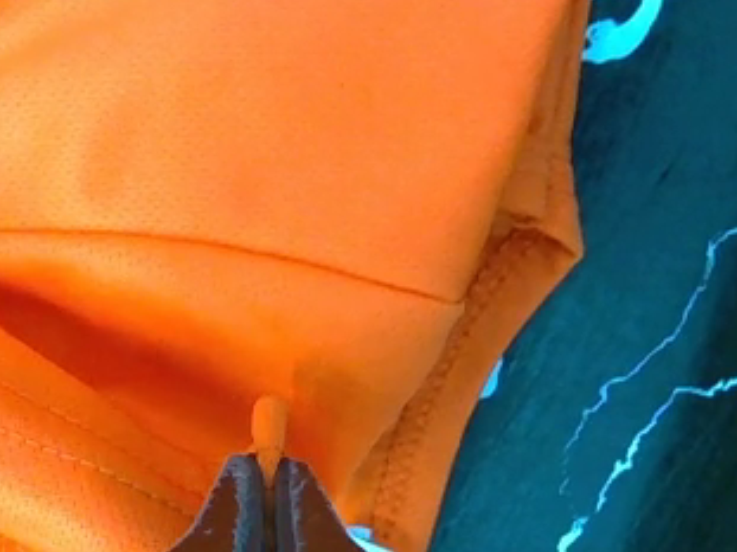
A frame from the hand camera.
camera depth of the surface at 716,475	19.6 cm
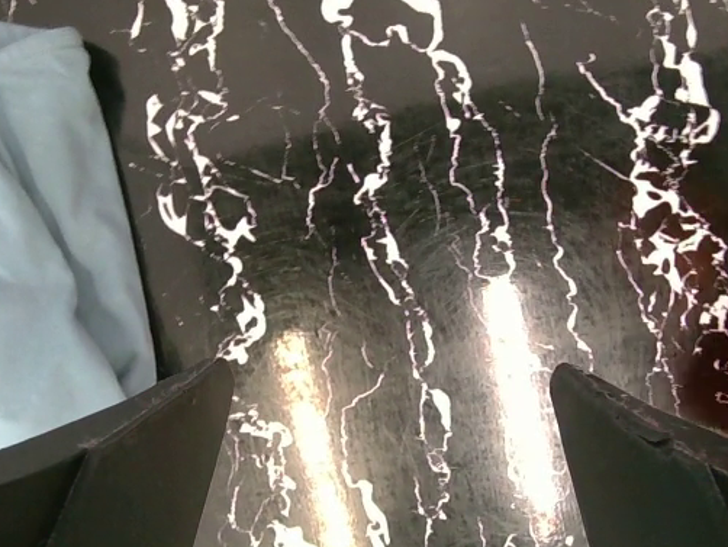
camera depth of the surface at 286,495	34.6 cm
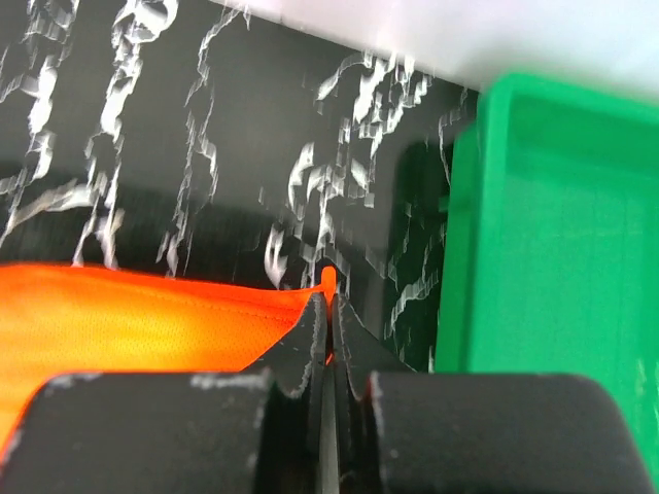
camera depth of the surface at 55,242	20.2 cm
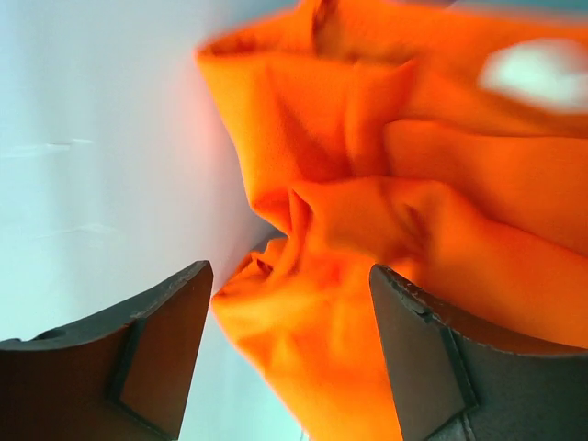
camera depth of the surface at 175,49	14.0 cm
